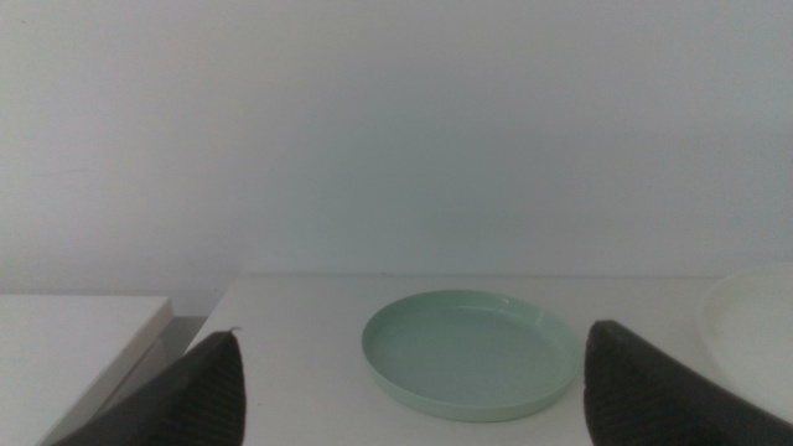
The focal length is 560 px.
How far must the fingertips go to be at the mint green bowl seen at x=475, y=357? 0.39 meters.
